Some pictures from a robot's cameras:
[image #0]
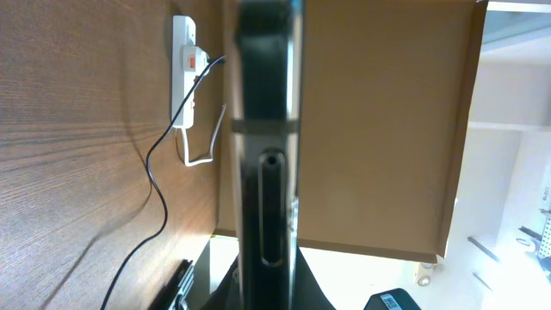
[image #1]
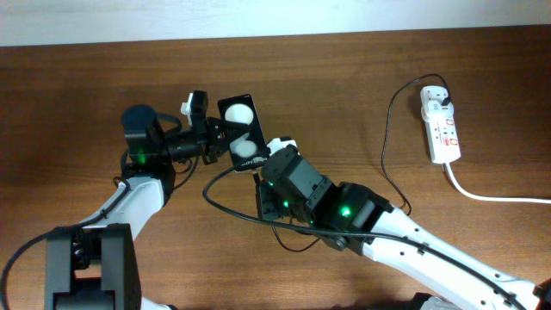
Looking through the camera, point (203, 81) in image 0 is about 702 millimetres away.
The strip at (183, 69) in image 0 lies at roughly 510 millimetres from the camera.
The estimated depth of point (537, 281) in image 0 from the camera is 2333 millimetres.
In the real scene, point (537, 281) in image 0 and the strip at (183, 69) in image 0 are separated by 3226 millimetres, point to point.
